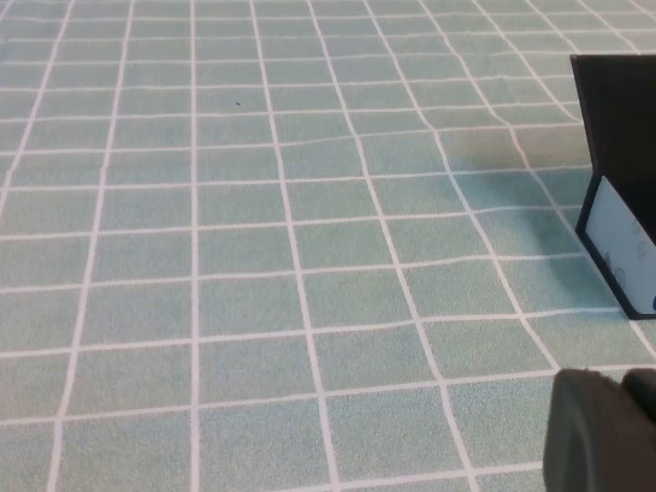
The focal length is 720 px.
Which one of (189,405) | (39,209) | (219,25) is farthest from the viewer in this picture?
(219,25)

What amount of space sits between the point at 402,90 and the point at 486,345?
239 mm

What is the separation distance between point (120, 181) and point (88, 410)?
15.8 centimetres

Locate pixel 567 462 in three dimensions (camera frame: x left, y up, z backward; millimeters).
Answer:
(-33, -30, -101)

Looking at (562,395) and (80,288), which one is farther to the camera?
(80,288)

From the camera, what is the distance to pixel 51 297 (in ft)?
1.06

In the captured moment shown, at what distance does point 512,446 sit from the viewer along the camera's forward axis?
266 millimetres

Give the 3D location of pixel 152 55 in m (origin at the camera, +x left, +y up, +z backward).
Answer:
(0.125, 0.135, -0.526)

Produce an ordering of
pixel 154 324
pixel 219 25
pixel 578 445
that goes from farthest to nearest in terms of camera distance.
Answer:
pixel 219 25
pixel 154 324
pixel 578 445

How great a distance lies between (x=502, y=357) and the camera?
11.85 inches

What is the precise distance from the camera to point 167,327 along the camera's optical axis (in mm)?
310

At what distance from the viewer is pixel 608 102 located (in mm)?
358

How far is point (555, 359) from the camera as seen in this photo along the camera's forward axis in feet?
0.99

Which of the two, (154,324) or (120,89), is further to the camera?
(120,89)

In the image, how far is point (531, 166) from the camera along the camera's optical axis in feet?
1.37

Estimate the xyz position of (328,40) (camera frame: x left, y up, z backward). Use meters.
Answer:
(0.000, 0.155, -0.557)

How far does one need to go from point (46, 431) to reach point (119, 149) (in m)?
0.20

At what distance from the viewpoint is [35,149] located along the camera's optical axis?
420 millimetres

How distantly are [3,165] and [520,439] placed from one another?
309mm

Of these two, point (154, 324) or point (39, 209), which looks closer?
point (154, 324)

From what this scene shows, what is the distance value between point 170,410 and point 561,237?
0.690 ft

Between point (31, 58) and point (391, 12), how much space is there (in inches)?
11.00

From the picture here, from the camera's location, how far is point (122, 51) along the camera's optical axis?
0.53 m
